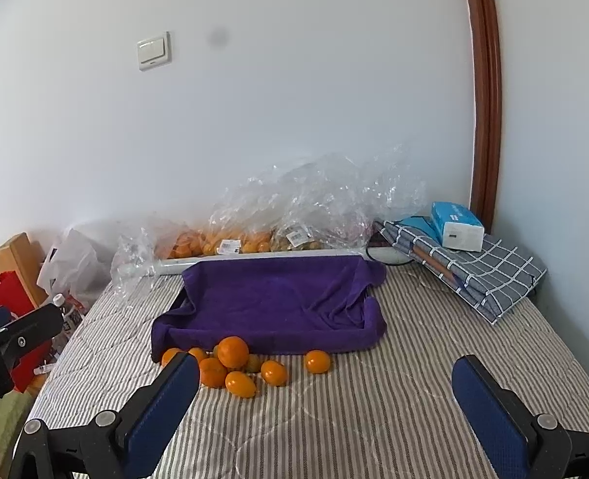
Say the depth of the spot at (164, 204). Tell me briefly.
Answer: It's about 0.742 m away.
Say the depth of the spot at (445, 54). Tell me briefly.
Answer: It's about 0.568 m away.
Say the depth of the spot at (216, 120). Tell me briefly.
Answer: It's about 0.657 m away.
